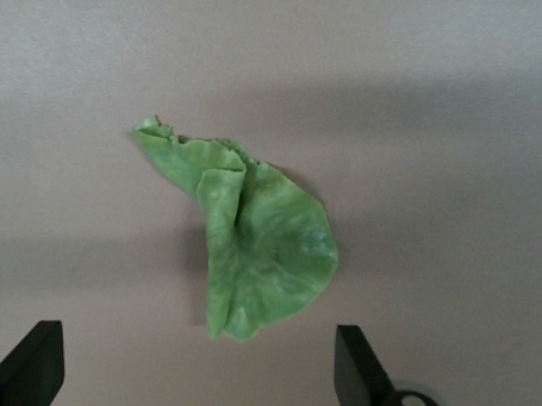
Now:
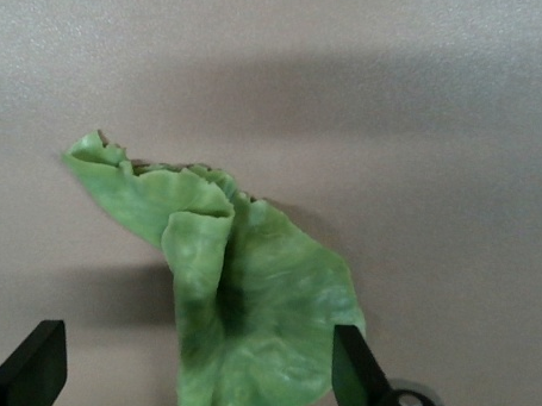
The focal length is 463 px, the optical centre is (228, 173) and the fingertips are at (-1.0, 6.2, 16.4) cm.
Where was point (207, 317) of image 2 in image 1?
[227, 241]
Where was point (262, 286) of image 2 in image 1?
[265, 221]
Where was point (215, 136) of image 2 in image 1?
[233, 119]
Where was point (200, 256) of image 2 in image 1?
[224, 197]
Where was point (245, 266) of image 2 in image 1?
[253, 206]
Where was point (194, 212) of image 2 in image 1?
[219, 169]
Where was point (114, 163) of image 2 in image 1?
[166, 137]
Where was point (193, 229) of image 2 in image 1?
[219, 179]
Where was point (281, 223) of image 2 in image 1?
[277, 177]
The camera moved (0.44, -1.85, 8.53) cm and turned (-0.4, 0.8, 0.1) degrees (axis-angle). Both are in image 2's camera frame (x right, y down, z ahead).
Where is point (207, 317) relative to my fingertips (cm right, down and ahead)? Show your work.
Match in image 1: (227, 241)
Lens distortion: small
Without the rotation = (227, 241) rotated by (0.4, -0.8, -0.1) degrees = (221, 238)
Disparity in y = 238 - 317 = -79 px
Pixels from centre = 238 - 173 = 65 px
Depth = (focal length * move down - pixels from centre * move ahead) / disparity = (463 * (-1.85) - 65 * 8.53) / (-79) = (-856.55 - 554.45) / (-79) = -1411 / (-79) = 17.9 cm
Right of the camera = (x - centre x) * depth / focal length = (207 - 228) * 17.9 / 463 = -0.8 cm
Down from the camera = (y - centre y) * depth / focal length = (317 - 173) * 17.9 / 463 = 5.6 cm
Offset = (right, down, depth) - fingertips = (-0.8, 5.6, 17.9) - (-1.0, 6.2, 16.4) = (0.2, -0.6, 1.5) cm
Would closing now pinch that exact spot? maybe
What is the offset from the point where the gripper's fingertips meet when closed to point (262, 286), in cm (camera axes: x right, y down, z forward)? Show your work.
Match in image 1: (265, 221)
Lens distortion: small
Without the rotation = (265, 221) rotated by (0.4, -0.8, -0.1) degrees = (259, 218)
Disparity in y = 218 - 286 = -68 px
Pixels from centre = 218 - 173 = 45 px
Depth = (focal length * move down - pixels from centre * move ahead) / disparity = (463 * (-1.85) - 45 * 8.53) / (-68) = (-856.55 - 383.85) / (-68) = -1240.4 / (-68) = 18.2 cm
Right of the camera = (x - centre x) * depth / focal length = (262 - 228) * 18.2 / 463 = 1.3 cm
Down from the camera = (y - centre y) * depth / focal length = (286 - 173) * 18.2 / 463 = 4.4 cm
Offset = (right, down, depth) - fingertips = (1.3, 4.4, 18.2) - (-1.0, 6.2, 16.4) = (2.3, -1.8, 1.8) cm
Would closing now pinch that exact spot? no
